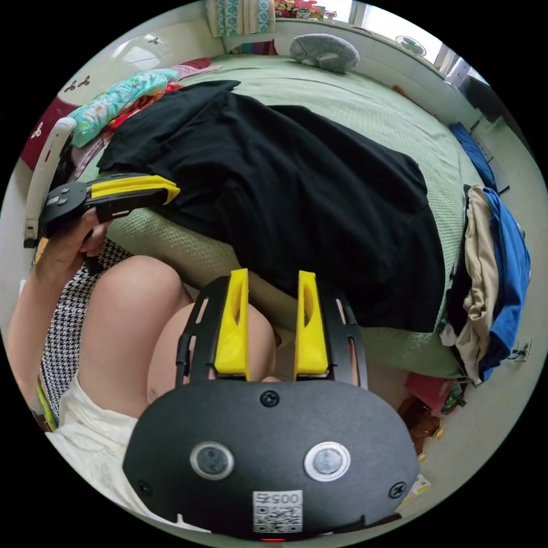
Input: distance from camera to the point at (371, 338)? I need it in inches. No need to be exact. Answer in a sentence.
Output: It's 7 inches away.
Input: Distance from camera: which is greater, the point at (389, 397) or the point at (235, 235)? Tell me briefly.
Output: The point at (389, 397).
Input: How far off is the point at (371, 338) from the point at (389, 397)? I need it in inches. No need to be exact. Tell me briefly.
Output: Straight line: 34 inches.
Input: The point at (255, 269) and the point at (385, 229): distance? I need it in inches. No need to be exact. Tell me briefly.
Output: 7 inches or so.
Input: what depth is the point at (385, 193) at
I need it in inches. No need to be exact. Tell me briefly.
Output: 7 inches, roughly.
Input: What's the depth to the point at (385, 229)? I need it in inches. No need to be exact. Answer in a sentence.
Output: It's roughly 7 inches from the lens.
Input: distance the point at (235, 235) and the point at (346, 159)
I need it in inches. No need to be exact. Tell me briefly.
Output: Looks like 8 inches.
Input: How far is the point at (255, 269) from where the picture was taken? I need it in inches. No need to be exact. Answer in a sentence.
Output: The camera is 8 inches from the point at (255, 269).
